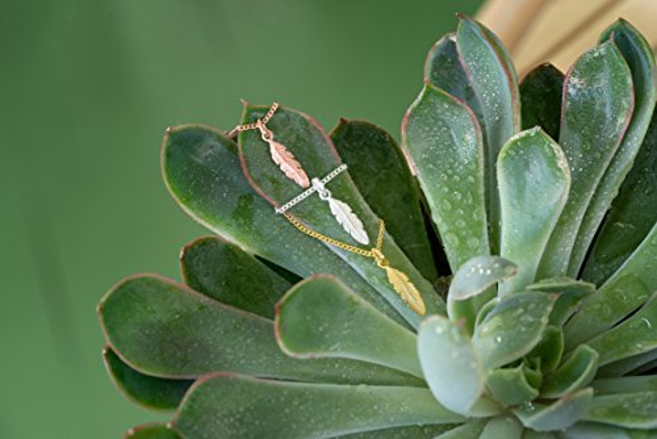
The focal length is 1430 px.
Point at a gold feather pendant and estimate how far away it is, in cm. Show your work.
Pixel: (401, 284)
Opposite edges: (372, 249), (423, 314)
Size in pixels = √((423 − 372)² + (314 − 249)²) = 83 px
Actual size ≈ 1.8 cm
Distance from the camera = focal length × actual size ÷ size in pixels = 1430 × 1.8 ÷ 83 = 31.0 cm
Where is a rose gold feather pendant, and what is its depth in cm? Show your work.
Pixel: (284, 158)
Opposite edges: (258, 121), (306, 187)
Size in pixels = √((306 − 258)² + (187 − 121)²) = 82 px
Actual size ≈ 1.8 cm
Distance from the camera = focal length × actual size ÷ size in pixels = 1430 × 1.8 ÷ 82 = 31.4 cm
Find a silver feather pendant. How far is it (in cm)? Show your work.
Pixel: (343, 213)
Opposite edges: (313, 179), (368, 243)
Size in pixels = √((368 − 313)² + (243 − 179)²) = 84 px
Actual size ≈ 1.9 cm
Distance from the camera = focal length × actual size ÷ size in pixels = 1430 × 1.9 ÷ 84 = 32.3 cm
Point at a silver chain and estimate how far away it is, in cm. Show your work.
Pixel: (310, 189)
Opposite edges: (276, 212), (346, 164)
Size in pixels = √((346 − 276)² + (212 − 164)²) = 85 px
Actual size ≈ 1.8 cm
Distance from the camera = focal length × actual size ÷ size in pixels = 1430 × 1.8 ÷ 85 = 30.3 cm
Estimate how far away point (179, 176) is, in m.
0.309
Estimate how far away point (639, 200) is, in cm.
32.1
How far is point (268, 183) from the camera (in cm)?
31.2
